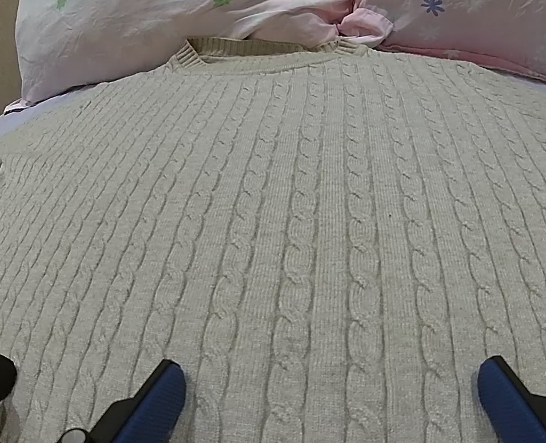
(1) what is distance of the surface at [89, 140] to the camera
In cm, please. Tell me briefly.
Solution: In this image, the depth of the surface at [89, 140] is roughly 29.2 cm.
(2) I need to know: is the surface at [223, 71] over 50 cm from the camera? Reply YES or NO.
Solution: NO
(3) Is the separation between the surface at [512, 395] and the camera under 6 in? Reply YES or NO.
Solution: YES
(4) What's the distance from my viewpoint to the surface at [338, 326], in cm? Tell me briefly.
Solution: The surface at [338, 326] has a depth from the camera of 13.4 cm.
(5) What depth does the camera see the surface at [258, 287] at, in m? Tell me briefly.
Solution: The surface at [258, 287] sits 0.153 m from the camera.
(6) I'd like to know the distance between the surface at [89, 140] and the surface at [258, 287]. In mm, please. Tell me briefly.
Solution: Between the surface at [89, 140] and the surface at [258, 287], the distance is 242 mm.
